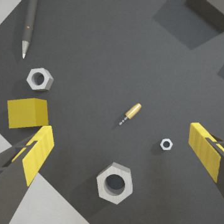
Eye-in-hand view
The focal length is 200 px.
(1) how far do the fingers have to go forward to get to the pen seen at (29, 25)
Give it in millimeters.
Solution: 151 millimeters
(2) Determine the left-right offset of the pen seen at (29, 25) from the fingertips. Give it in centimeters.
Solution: left: 11.6 centimeters
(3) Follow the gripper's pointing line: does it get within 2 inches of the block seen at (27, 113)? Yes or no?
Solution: no
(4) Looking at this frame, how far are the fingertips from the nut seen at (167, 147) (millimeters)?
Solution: 119 millimeters
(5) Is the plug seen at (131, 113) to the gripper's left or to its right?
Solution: right
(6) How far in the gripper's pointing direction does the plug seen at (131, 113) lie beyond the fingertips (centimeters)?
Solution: 10.2 centimeters
